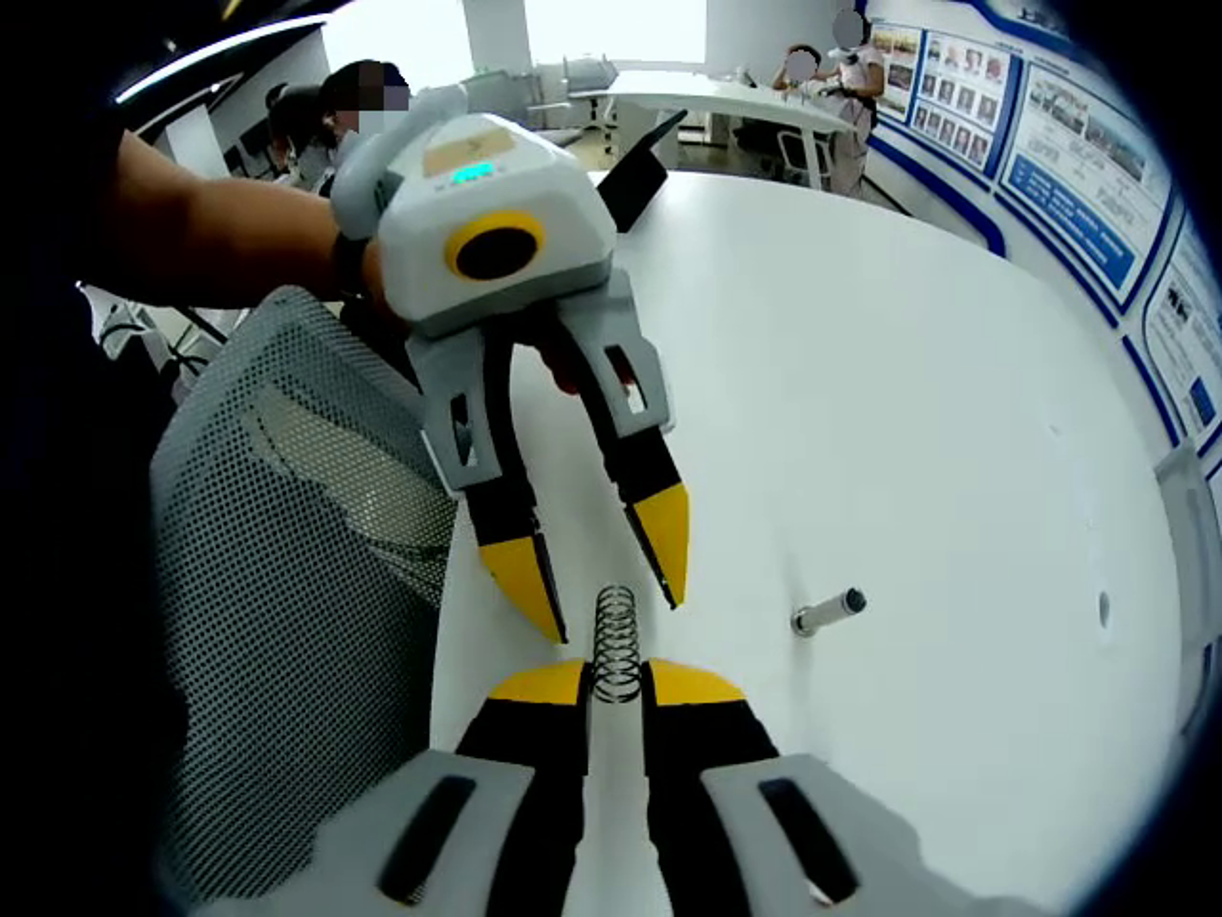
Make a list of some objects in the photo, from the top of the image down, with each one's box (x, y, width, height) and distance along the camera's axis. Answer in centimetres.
gray office chair: [777, 130, 54, 57], 151.2 cm
silver metal cylinder: [790, 588, 77, 50], 17.6 cm

